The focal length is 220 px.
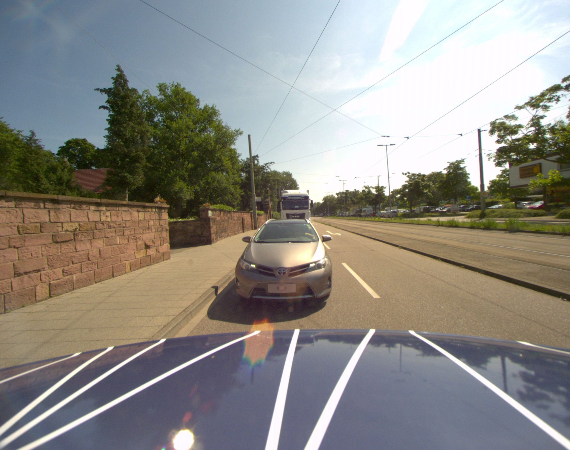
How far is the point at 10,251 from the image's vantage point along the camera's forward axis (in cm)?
392

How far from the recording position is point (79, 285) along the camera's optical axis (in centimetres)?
506

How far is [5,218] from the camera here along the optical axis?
3.88 meters

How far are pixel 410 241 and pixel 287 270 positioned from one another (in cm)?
1020

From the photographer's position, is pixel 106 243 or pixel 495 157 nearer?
pixel 106 243

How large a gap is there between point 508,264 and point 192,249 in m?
12.8

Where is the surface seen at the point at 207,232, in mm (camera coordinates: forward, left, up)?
(12714, 4267, -385)

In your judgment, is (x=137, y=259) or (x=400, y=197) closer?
(x=137, y=259)

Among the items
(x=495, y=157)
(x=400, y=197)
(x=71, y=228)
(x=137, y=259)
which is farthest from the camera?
(x=400, y=197)

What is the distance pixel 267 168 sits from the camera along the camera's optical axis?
38329mm

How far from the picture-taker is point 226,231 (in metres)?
15.8

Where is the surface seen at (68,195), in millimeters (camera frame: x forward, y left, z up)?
(19948, 18218, 2483)

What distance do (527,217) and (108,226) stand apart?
3055 centimetres

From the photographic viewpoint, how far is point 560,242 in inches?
322

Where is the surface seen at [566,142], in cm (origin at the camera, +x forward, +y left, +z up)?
(1549, -2141, 625)

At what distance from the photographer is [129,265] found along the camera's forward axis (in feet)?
21.2

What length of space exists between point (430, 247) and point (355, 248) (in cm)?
313

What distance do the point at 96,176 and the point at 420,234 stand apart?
50191 mm

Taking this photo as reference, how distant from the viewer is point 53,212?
456 cm

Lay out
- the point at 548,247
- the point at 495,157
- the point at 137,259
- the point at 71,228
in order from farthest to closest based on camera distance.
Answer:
1. the point at 495,157
2. the point at 548,247
3. the point at 137,259
4. the point at 71,228

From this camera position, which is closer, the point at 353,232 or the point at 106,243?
the point at 106,243

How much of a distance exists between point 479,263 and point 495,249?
8.35 ft

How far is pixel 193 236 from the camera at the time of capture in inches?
520
